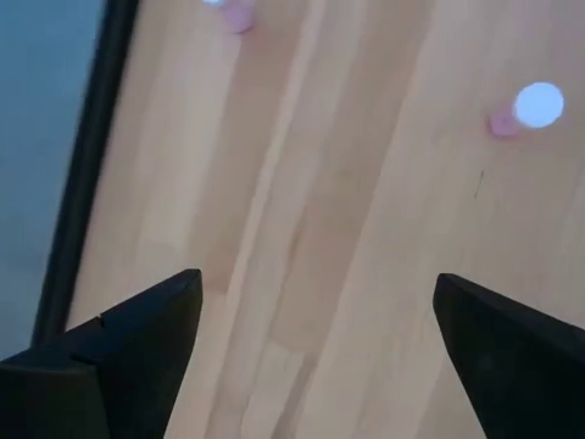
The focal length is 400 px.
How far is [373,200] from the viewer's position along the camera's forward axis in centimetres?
32.0

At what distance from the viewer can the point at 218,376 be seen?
35.2cm

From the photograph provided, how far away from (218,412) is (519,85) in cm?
36.8

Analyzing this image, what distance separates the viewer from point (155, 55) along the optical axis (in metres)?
0.345

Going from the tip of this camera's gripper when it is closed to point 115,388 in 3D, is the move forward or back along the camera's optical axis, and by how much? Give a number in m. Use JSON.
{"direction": "back", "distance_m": 0.047}

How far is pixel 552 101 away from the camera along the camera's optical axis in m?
0.237

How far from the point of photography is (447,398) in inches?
12.56

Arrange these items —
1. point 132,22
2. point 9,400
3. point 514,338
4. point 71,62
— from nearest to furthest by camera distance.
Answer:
point 9,400 → point 514,338 → point 132,22 → point 71,62

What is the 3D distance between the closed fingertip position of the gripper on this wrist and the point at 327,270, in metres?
0.222

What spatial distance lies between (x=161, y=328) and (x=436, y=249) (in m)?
0.273

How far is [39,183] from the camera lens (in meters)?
1.311

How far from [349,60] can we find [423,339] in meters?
0.232

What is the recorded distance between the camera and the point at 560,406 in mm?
65

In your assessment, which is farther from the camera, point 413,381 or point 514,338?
point 413,381

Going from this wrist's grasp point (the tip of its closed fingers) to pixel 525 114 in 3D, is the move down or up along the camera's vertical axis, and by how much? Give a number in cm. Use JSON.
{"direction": "up", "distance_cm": 8.4}

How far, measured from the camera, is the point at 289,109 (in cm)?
32.7

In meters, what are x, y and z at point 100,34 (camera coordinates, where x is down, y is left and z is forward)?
(-0.159, 0.166, 0.335)

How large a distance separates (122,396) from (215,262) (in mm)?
284

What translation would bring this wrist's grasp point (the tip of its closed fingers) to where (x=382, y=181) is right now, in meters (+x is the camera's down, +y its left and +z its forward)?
(-0.051, -0.064, 0.208)

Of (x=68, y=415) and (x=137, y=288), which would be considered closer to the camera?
(x=68, y=415)

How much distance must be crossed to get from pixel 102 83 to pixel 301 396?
321mm

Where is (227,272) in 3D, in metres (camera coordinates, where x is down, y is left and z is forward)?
(0.047, 0.057, 0.345)

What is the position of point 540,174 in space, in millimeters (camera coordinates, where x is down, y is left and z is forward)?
(-33, -186, 298)

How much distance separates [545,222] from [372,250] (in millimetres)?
130

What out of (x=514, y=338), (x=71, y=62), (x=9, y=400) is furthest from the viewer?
(x=71, y=62)

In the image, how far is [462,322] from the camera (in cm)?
9.3

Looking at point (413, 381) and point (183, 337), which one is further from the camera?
point (413, 381)
